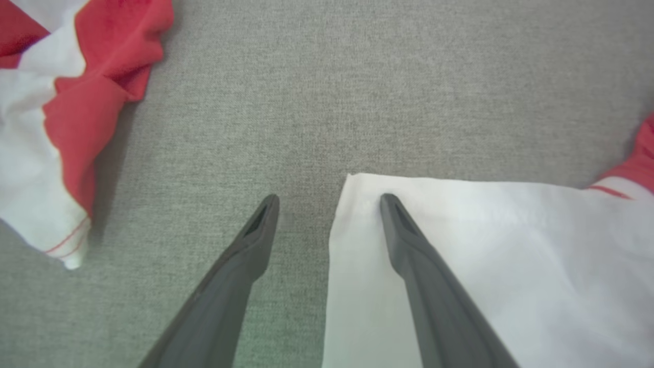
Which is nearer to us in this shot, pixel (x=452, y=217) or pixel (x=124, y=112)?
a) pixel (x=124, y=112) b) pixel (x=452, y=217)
b

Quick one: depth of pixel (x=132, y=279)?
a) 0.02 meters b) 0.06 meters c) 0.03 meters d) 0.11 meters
d

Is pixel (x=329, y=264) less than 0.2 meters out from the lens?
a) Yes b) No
a

